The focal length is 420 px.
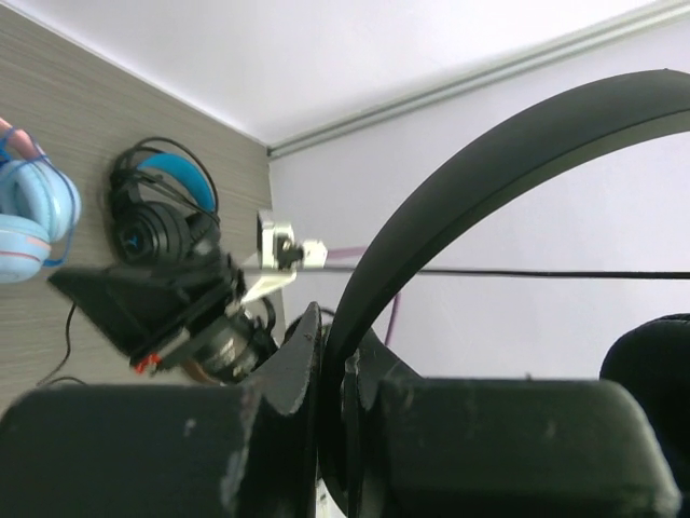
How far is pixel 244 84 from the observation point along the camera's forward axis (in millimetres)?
769

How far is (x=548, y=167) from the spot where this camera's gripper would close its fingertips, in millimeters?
90

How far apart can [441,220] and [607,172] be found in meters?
0.794

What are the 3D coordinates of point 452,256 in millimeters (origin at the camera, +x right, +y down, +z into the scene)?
(210, -10, 837)

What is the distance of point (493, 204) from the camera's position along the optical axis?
8.1 cm

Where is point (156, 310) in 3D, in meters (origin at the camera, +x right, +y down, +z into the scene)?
(-0.144, 0.037, 0.320)

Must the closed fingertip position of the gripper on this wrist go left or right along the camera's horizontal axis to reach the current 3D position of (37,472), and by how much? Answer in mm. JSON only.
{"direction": "left", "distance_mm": 18}

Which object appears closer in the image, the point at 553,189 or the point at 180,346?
the point at 180,346

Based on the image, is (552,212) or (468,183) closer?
(468,183)

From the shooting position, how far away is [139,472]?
30 millimetres

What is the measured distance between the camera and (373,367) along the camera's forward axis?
91 mm

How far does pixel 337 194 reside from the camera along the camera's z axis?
37.83 inches

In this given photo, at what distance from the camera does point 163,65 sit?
680 millimetres

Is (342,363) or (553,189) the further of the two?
(553,189)

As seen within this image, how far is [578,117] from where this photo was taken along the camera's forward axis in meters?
0.080

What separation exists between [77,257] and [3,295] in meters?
0.095

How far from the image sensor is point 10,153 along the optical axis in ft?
1.530

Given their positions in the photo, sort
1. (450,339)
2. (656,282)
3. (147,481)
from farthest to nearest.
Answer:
(450,339)
(656,282)
(147,481)

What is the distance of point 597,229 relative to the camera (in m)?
0.729

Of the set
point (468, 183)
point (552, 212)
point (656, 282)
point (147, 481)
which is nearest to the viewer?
point (147, 481)

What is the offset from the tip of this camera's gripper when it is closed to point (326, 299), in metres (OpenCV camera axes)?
(-0.041, 0.067, 0.793)

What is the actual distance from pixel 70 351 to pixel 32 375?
4.7 centimetres

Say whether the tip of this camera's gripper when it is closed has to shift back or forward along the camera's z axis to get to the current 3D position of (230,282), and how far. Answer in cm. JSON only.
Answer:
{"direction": "forward", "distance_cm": 17.4}

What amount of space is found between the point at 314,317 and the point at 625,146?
0.299ft

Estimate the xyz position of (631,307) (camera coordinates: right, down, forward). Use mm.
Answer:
(476, 76, 698)

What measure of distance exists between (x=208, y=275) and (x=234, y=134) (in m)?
0.652

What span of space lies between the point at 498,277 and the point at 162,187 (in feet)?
1.964
